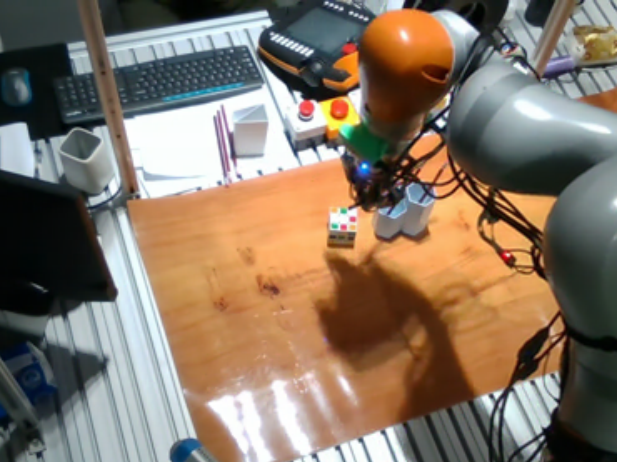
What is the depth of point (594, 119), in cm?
84.9
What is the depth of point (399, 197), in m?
1.28
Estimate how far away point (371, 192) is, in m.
1.30
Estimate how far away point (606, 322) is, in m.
0.80
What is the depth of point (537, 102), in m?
0.86
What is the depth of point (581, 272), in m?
0.77
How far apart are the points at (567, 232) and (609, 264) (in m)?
0.05
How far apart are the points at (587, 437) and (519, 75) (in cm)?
44.4
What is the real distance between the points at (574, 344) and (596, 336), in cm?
6.9
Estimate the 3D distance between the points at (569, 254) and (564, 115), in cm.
18.4
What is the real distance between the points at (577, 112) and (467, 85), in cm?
13.4
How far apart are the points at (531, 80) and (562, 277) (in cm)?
25.8
